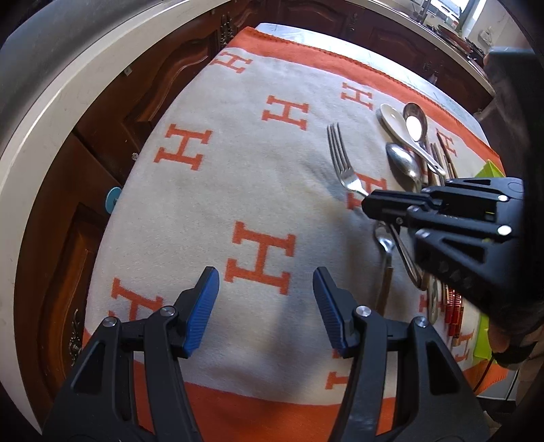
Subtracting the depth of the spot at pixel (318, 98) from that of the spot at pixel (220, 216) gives -0.059 m.
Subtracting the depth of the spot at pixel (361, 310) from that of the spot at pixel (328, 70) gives 0.165 m.
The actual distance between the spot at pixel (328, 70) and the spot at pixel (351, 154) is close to 0.157 m.
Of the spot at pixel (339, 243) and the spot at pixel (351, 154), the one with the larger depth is the spot at pixel (351, 154).
